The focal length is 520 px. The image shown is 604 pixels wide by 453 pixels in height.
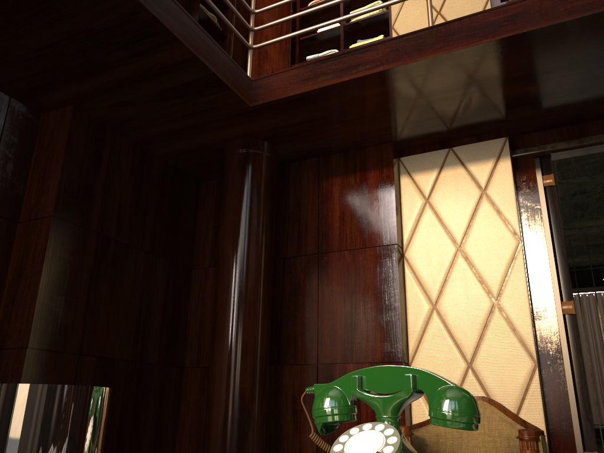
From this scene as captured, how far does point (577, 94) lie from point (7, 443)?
8.99 ft

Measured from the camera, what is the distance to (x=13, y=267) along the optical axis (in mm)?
2466

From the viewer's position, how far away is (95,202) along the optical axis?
2705 millimetres

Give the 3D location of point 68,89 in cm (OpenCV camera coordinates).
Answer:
(-113, -67, 254)

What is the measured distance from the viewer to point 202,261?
3328mm

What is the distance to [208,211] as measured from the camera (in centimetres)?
343

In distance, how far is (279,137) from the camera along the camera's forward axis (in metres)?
2.95

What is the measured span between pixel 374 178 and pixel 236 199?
78 centimetres

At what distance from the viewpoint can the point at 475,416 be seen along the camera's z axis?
505mm

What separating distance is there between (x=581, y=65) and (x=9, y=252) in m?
2.76

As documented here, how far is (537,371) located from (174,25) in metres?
2.20

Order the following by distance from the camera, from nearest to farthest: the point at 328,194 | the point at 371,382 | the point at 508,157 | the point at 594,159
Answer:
the point at 371,382, the point at 508,157, the point at 328,194, the point at 594,159

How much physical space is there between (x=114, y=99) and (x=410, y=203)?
1.65 meters

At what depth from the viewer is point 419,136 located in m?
2.92

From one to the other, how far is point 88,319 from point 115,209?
1.99 feet

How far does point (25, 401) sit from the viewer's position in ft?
1.34

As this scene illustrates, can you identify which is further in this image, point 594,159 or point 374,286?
point 594,159

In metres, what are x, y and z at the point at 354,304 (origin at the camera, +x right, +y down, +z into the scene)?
(0.28, 0.41, 2.77)

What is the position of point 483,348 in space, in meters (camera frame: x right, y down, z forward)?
(0.87, 0.59, 2.51)

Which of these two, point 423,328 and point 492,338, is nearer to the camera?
point 492,338

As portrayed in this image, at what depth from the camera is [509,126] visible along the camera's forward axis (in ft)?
9.18

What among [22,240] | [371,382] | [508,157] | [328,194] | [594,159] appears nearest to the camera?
[371,382]

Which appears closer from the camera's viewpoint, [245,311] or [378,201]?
[245,311]
